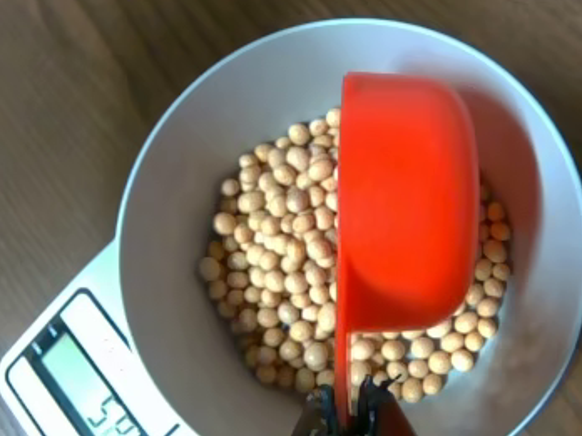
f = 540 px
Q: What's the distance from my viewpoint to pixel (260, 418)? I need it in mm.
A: 150 mm
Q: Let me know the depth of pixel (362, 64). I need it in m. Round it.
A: 0.15 m
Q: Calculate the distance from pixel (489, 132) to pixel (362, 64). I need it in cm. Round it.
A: 4 cm
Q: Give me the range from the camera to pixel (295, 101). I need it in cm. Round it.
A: 17 cm
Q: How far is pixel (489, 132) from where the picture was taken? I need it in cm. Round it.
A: 15 cm
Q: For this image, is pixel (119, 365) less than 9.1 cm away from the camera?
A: No
